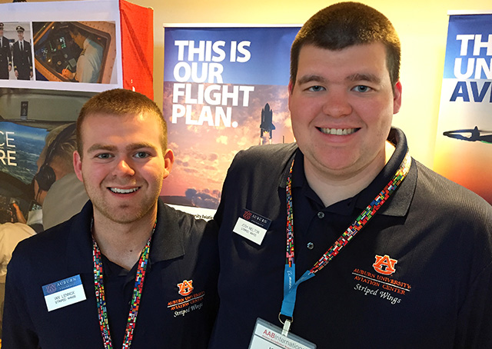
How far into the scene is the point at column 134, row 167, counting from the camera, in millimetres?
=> About 1073 mm
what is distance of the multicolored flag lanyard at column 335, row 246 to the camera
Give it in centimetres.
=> About 95.4 cm
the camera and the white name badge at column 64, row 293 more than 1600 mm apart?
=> No
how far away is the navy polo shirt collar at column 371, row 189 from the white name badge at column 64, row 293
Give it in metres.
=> About 0.545 m
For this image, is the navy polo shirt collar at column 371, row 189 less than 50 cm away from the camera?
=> No
